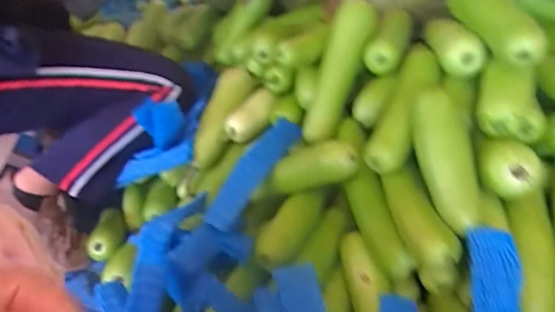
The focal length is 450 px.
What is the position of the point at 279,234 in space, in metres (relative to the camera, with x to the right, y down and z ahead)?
(0.003, 0.125, 0.723)

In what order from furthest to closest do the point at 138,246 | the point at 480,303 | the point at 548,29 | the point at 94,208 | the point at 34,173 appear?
1. the point at 94,208
2. the point at 34,173
3. the point at 138,246
4. the point at 548,29
5. the point at 480,303

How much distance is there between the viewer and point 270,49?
75.2 cm

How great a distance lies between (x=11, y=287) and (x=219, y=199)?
1.573 ft

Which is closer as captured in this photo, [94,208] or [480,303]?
[480,303]

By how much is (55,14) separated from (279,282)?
643 millimetres

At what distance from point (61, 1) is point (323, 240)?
64.7cm

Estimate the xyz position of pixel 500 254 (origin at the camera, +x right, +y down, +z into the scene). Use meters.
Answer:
(0.257, 0.113, 0.524)

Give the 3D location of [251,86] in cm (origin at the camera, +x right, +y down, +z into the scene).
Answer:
(-5.1, -14.0, 91.4)

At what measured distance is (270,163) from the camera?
2.411 feet

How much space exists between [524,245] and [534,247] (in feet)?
0.064

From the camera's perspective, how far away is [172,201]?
896 millimetres

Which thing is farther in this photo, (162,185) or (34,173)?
(162,185)

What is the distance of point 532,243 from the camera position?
1.981ft

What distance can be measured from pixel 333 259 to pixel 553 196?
0.327 meters

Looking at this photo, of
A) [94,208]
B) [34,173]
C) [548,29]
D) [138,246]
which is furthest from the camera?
[94,208]

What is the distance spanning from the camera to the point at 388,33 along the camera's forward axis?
787 mm

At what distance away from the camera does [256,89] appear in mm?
912

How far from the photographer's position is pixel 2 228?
41.1cm

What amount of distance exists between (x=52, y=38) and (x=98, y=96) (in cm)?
15.2

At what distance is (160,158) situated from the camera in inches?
32.79

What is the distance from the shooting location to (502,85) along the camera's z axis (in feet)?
1.878

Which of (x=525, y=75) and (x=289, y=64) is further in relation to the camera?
(x=289, y=64)
